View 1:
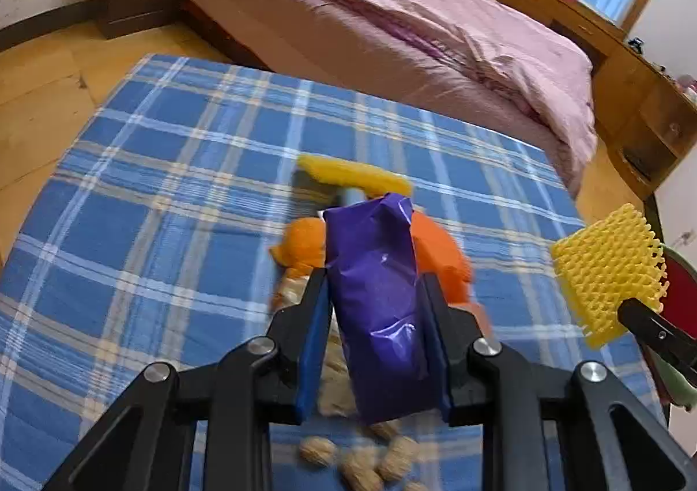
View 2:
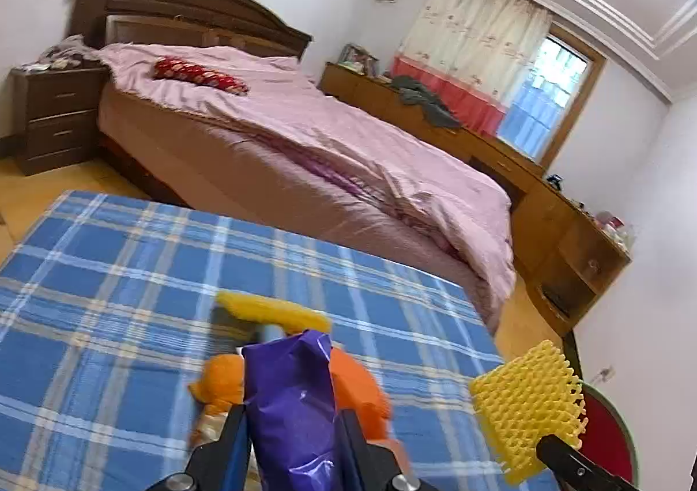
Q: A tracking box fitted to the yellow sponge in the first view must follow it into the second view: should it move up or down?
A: Down.
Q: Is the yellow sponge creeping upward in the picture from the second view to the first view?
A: Yes.
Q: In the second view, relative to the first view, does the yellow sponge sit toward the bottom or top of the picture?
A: Bottom.
